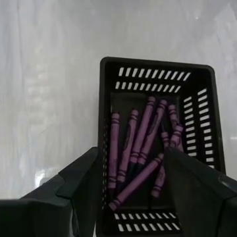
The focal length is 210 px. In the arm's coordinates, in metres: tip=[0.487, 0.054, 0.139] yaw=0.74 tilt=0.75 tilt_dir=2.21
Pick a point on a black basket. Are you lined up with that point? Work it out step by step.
Black basket: pixel (200, 105)
Where the gripper would land if lowered straight down: (113, 182)
Gap right in the image ≈ 0.087 m
Gap up in the image ≈ 0.073 m
Image right, in the arm's axes = (cos(yaw), sin(yaw)) = (cos(0.74), sin(0.74)) = (0.738, 0.674)
Image up, in the arm's axes = (-sin(yaw), cos(yaw)) = (-0.674, 0.738)
Move = gap right × image right + gap up × image up = 0.087 × (0.738, 0.674) + 0.073 × (-0.674, 0.738) = (0.015, 0.113) m
Goal = tip + move = (0.487, 0.054) + (0.015, 0.113) = (0.502, 0.167) m
Distance to move = √(0.015² + 0.113²) = 0.114 m
Lined up (within 0.02 m)? 0.114 ≥ 0.02, so no
